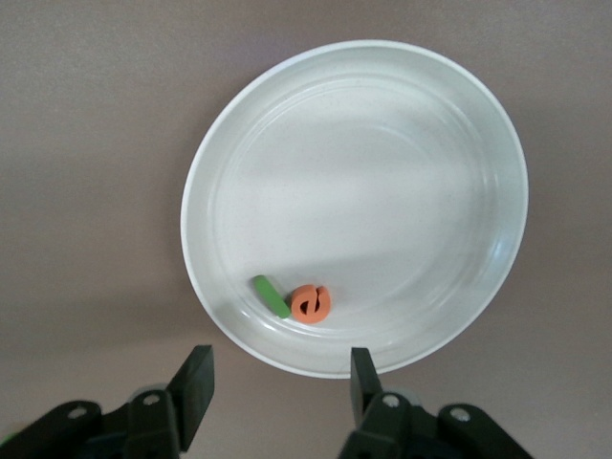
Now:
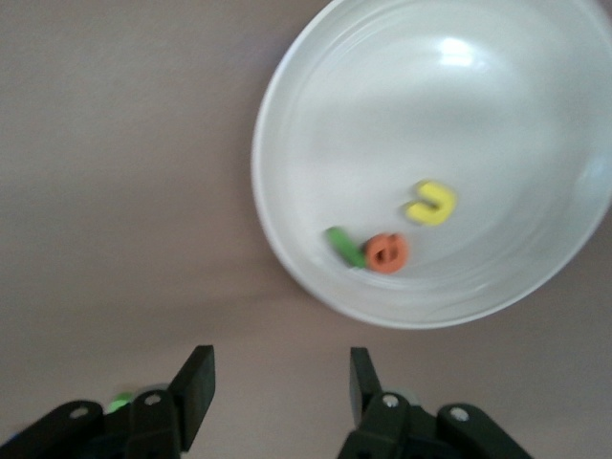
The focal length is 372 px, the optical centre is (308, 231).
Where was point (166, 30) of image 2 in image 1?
[97, 60]
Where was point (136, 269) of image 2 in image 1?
[38, 304]
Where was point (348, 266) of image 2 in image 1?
[272, 314]
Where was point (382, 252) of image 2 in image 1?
[307, 304]
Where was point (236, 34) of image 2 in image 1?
[174, 76]
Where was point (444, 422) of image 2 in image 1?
on the gripper
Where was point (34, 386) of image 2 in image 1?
out of view
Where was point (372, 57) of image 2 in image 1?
[310, 117]
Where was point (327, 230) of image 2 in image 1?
[253, 278]
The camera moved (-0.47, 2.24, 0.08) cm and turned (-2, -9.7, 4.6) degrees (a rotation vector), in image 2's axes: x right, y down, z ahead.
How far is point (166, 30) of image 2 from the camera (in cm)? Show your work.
In image 1: (97, 60)
Lens distortion: small
With the camera's turn undone = (97, 60) rotated by (2, 9.7, -4.6) degrees = (159, 72)
Parallax in y = 72 - 30 = 42 px
Pixels from centre = 72 - 231 = -159 px
Depth = (focal length × move down - pixels from centre × move ahead) / parallax = (372 × 2.24 - (-159) × 0.08) / 42 = (833.28 - (-12.72)) / 42 = 846 / 42 = 20.1 cm
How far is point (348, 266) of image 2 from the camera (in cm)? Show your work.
In image 1: (272, 314)
Lens distortion: small
With the camera's turn undone = (272, 314) rotated by (2, 9.7, -4.6) degrees = (341, 300)
Parallax in y = 300 - 266 = 34 px
Pixels from centre = 300 - 231 = 69 px
Depth = (focal length × move down - pixels from centre × move ahead) / parallax = (372 × 2.24 - 69 × 0.08) / 34 = (833.28 - 5.52) / 34 = 827.76 / 34 = 24.3 cm
